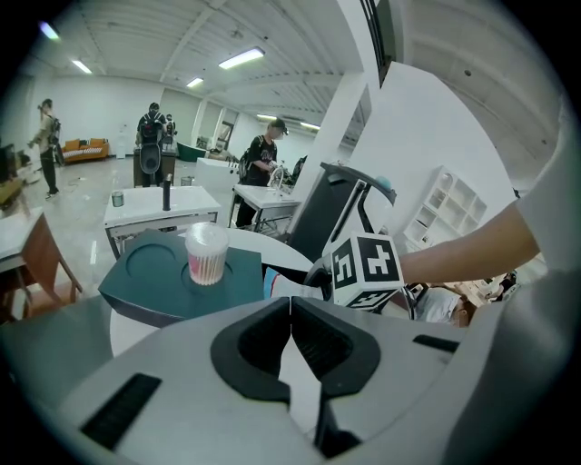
the point at [357, 218] depth: 1.05 metres
the point at [256, 125] depth value: 4.92 metres
depth of the point at [245, 108]: 4.06 metres
nearest to cam (the point at [267, 137]|the point at [356, 252]): the point at [356, 252]
